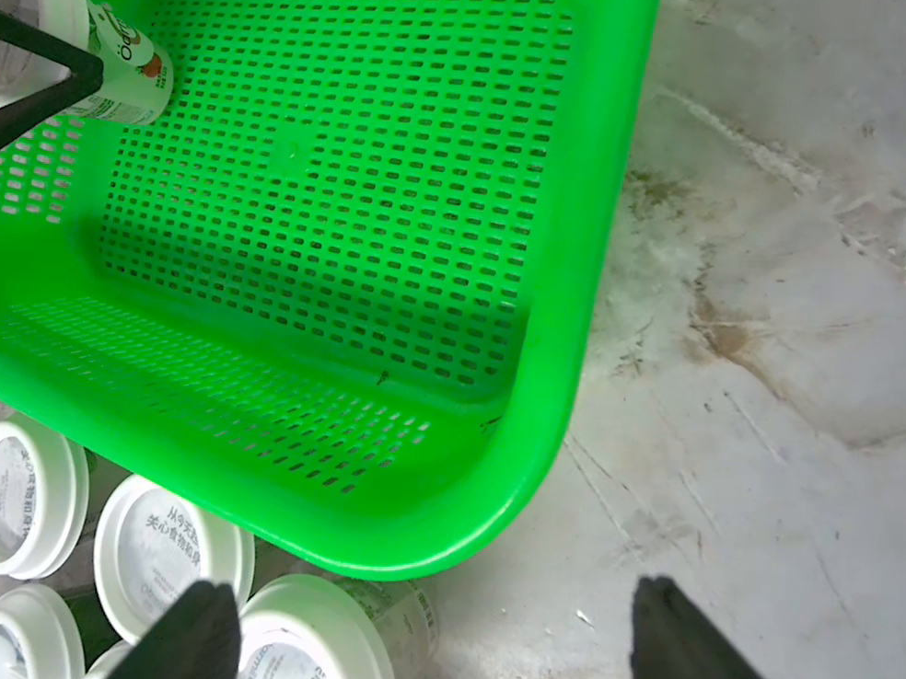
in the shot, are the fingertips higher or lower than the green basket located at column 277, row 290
lower

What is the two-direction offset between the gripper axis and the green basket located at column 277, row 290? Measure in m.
0.084 m left, 0.071 m down

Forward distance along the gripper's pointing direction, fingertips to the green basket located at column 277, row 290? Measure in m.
about 0.220 m

